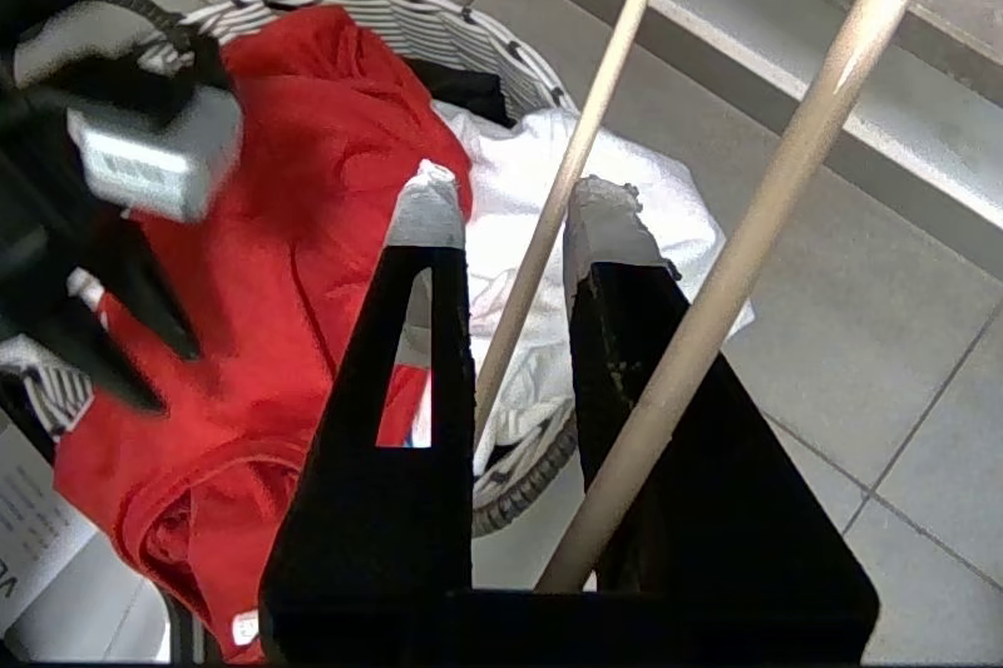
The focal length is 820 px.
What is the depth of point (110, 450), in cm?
47.7
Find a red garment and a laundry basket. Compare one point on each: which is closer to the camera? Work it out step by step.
Red garment: at (182, 479), depth ≈ 45.6 cm
Laundry basket: at (438, 31), depth ≈ 55.5 cm
Comparison: 45.6 < 55.5
Answer: red garment
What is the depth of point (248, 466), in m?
0.438
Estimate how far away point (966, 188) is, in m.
0.731
